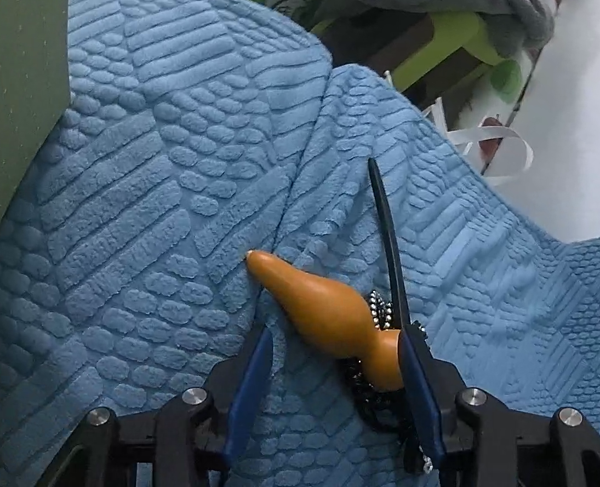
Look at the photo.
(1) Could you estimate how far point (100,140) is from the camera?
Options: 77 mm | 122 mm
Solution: 122 mm
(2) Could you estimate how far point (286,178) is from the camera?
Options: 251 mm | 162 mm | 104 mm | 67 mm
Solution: 162 mm
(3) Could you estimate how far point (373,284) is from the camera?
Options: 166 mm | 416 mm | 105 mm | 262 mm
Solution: 166 mm
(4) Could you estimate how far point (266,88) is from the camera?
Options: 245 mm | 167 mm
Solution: 167 mm
